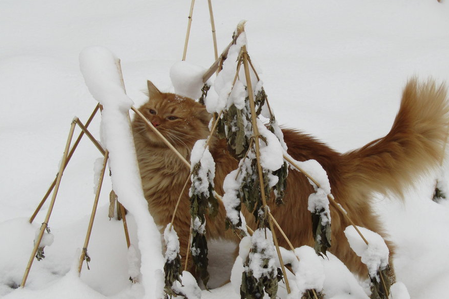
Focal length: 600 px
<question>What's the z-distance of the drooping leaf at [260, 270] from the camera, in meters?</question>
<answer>approx. 1.006 meters</answer>
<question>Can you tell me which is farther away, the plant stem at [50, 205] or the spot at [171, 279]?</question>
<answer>the plant stem at [50, 205]</answer>
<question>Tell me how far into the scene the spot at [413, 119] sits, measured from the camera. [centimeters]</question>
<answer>approx. 136.5 centimeters</answer>
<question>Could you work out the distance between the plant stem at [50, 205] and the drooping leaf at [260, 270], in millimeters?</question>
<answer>approx. 446 millimeters</answer>
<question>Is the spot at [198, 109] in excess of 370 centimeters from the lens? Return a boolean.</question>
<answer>false</answer>
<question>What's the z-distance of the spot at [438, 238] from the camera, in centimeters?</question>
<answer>approx. 157.6 centimeters</answer>
